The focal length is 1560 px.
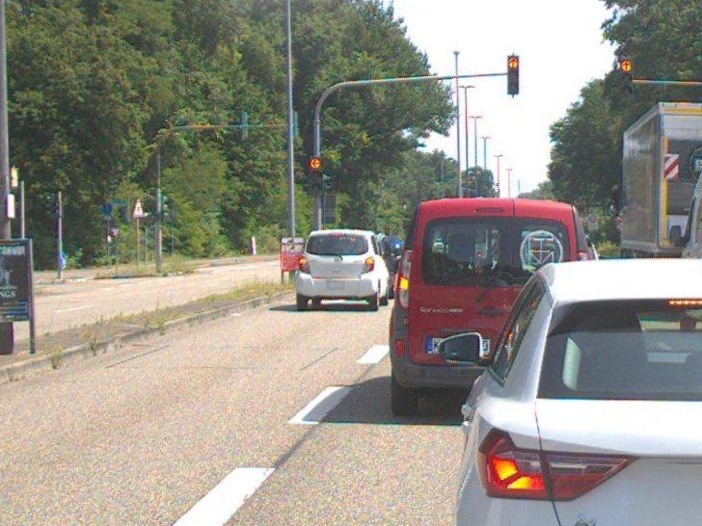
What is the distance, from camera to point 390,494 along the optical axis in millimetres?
9276

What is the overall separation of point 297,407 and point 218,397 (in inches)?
47.1

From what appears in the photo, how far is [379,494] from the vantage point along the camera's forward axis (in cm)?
925

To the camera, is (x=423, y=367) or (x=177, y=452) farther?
(x=423, y=367)

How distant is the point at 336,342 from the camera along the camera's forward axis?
21878 millimetres

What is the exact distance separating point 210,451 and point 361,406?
9.92ft

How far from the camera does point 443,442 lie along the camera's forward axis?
11.6 m

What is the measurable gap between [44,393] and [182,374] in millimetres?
2184

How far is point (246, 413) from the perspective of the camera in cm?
1342

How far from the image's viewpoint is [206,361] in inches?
739

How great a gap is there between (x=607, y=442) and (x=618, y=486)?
0.40 feet

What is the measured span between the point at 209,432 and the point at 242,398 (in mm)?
2464

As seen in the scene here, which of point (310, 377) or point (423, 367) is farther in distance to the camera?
point (310, 377)

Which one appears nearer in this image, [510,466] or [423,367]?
[510,466]

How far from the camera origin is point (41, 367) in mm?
17122

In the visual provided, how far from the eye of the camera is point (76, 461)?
10.7 meters

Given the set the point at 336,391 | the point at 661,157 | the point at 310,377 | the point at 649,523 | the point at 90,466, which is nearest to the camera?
the point at 649,523

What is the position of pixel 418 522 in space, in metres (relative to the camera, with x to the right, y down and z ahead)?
(0.37, 1.33, 8.41)

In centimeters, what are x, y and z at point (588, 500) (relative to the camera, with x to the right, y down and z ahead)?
(68, 65, 442)

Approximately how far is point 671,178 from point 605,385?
24.4m

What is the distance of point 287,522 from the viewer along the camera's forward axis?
8.44 m

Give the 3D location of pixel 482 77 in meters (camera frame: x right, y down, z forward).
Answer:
(4.02, -5.40, 47.42)

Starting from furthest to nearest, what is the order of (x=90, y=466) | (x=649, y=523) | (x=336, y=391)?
(x=336, y=391), (x=90, y=466), (x=649, y=523)
